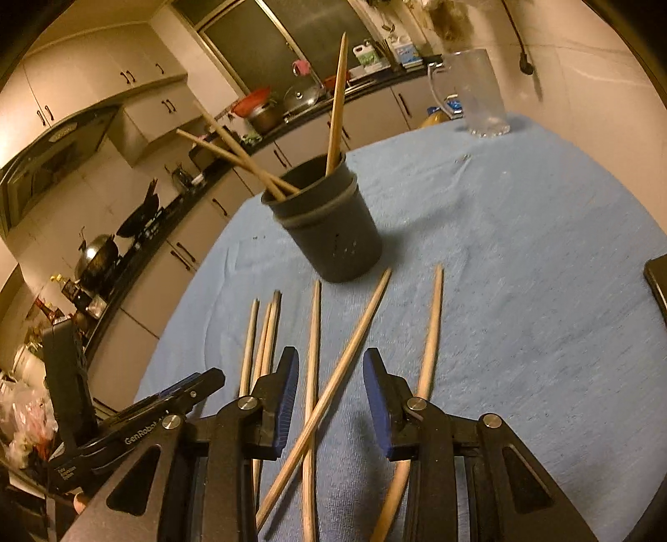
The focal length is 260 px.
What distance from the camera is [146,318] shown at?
0.829m

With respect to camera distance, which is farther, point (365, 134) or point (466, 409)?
point (365, 134)

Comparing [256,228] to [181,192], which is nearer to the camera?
[256,228]

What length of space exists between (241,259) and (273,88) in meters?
1.907

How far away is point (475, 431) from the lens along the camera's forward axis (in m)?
0.064

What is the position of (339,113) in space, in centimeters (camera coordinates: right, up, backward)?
(0.9, 14.7, -17.9)

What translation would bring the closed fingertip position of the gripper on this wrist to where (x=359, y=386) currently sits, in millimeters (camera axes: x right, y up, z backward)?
(20, -31, -36)

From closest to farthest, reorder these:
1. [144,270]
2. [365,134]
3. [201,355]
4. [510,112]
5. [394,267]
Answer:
[394,267]
[201,355]
[510,112]
[144,270]
[365,134]

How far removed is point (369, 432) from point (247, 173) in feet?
5.491

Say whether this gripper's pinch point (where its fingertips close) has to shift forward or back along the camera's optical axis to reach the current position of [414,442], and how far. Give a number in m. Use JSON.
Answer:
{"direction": "back", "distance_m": 0.066}

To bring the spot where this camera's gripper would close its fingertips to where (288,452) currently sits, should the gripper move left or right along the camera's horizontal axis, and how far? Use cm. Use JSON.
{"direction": "left", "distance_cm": 2.9}

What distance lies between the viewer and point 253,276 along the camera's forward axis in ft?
1.100

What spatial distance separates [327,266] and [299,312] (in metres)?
0.053

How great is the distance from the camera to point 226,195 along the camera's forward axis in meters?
1.379

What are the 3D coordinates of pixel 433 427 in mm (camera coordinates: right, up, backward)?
(32, -43, -66)

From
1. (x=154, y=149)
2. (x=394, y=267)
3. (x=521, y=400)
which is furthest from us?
(x=154, y=149)

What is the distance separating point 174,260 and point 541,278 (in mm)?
1222

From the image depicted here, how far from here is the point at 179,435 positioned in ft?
0.187

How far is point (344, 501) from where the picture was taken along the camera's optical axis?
0.369ft

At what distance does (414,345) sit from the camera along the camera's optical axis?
165 mm

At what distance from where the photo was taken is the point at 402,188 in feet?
0.999

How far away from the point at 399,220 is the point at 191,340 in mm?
306

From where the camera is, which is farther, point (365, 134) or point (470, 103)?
point (365, 134)

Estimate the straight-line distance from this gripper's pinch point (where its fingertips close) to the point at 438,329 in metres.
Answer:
0.082

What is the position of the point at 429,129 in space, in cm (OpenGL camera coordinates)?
(19.9, 31.4, -40.8)

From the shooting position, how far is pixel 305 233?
0.203 m

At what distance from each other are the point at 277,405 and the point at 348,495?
9.7cm
